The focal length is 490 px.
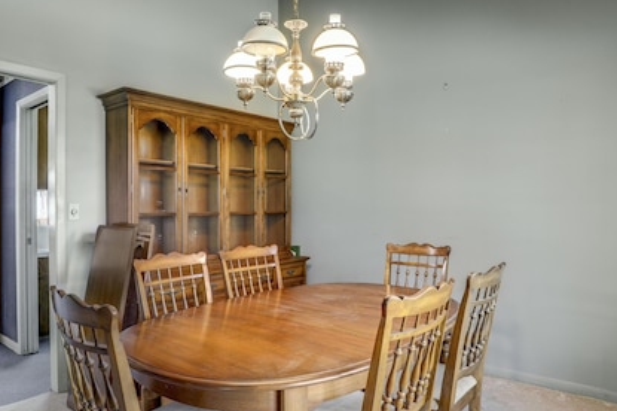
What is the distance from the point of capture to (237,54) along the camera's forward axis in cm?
237

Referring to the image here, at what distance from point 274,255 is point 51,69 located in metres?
1.85

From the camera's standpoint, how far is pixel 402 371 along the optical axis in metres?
1.66

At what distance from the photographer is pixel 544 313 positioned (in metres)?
3.50

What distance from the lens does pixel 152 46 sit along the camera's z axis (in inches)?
143

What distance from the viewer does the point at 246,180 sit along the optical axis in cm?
409

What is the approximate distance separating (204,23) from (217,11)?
19 cm

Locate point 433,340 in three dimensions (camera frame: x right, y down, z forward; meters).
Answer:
(0.44, 0.47, 1.72)

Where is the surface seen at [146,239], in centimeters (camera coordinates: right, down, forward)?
(-100, 21, 299)

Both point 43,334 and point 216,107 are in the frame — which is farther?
point 43,334

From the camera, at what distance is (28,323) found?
401 centimetres

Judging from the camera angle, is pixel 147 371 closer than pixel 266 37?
Yes

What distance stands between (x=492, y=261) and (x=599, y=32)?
171 cm

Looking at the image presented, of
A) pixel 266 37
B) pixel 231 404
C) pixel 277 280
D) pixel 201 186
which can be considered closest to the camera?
pixel 231 404

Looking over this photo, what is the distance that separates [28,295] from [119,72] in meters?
2.03

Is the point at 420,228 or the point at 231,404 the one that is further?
the point at 420,228

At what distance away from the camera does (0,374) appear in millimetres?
3558

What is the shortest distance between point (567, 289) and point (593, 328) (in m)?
0.29

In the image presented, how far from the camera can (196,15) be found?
13.0 ft

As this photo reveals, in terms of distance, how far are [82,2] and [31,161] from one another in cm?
154

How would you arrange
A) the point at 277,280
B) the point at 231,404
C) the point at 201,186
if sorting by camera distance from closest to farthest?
the point at 231,404
the point at 277,280
the point at 201,186

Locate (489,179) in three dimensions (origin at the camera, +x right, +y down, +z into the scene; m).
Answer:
(1.35, -0.19, 3.68)

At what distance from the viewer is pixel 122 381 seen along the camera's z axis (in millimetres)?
1329
